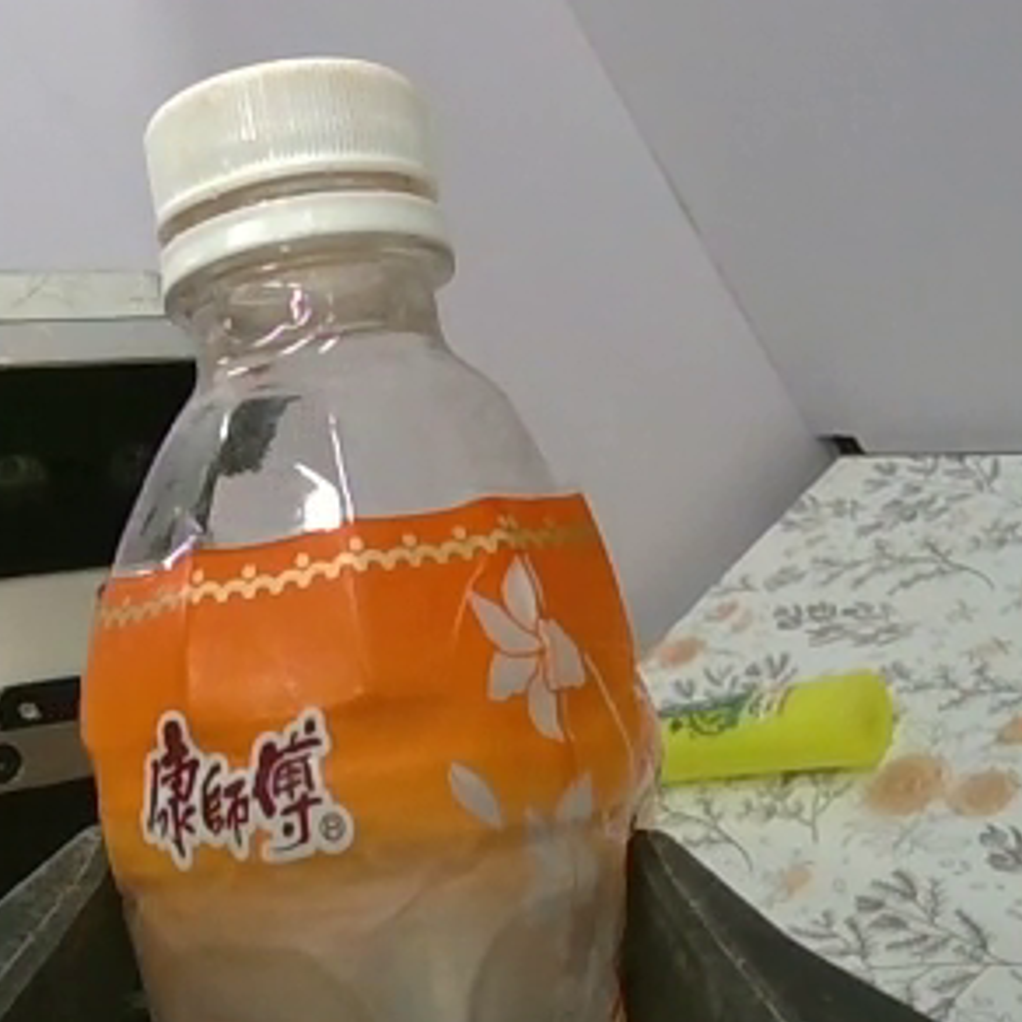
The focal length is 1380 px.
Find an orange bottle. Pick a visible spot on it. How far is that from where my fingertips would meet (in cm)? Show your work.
Where the fingertips would meet: pixel (383, 868), depth: about 14.9 cm
Orange bottle: pixel (369, 719), depth: about 11.4 cm
Forward = object depth - fingertip depth = 11.4 - 14.9 = -3.5 cm
Right of the fingertips: about -0.1 cm
Down from the fingertips: about -1.7 cm
Total distance = sqrt(forward^2 + right^2 + down^2) = sqrt((-3.5)^2 + (-0.1)^2 + (-1.7)^2) = 3.9 cm
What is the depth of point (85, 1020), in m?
0.118
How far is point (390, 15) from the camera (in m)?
0.766
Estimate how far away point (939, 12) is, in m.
0.655
